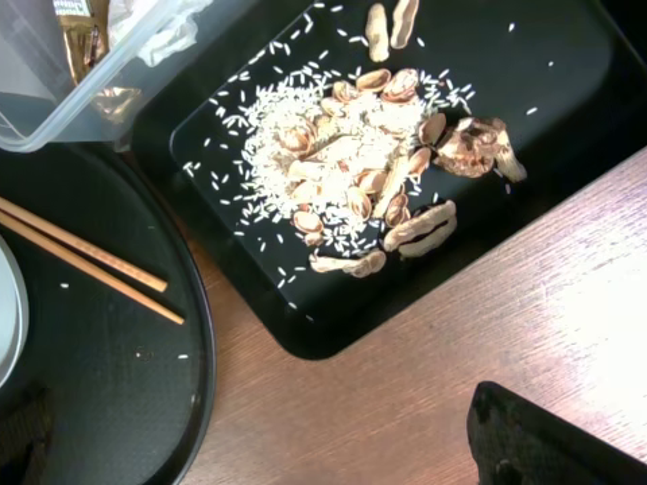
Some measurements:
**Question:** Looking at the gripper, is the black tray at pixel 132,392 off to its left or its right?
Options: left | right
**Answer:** left

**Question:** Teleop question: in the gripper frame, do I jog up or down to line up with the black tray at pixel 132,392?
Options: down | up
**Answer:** down

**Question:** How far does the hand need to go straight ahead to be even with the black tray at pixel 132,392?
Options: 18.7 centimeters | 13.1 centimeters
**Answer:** 18.7 centimeters

